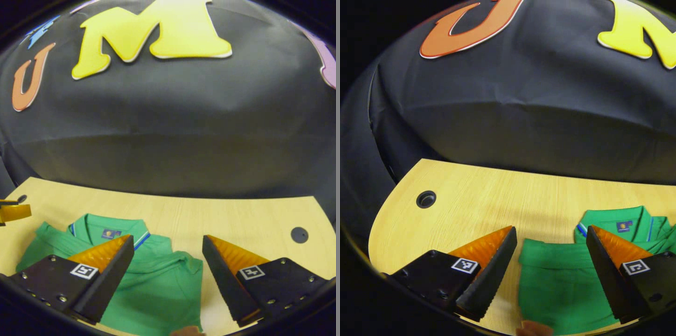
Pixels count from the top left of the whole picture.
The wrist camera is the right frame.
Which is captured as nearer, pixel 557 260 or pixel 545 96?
pixel 557 260

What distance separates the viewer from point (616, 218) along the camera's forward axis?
20.7cm

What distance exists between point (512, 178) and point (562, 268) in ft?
0.76

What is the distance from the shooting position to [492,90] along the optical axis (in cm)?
24.7

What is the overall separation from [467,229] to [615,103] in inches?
14.03

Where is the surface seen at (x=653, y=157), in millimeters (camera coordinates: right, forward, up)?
(314, 210, 30)

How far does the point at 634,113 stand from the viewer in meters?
0.17

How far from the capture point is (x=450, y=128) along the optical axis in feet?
1.08

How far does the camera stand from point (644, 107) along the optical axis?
157 millimetres

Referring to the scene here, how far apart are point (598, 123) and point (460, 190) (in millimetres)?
314

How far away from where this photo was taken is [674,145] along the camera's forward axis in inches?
6.46

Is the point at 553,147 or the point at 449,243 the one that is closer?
the point at 449,243

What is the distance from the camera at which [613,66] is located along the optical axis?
0.14m

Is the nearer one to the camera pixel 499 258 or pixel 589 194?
pixel 499 258

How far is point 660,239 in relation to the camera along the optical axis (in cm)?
13.3

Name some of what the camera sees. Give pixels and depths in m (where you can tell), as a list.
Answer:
- table (476, 205): 0.279 m
- green shirt (560, 285)

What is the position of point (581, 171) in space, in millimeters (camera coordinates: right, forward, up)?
(164, 306, -9)

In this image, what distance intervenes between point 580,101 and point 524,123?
0.11 metres
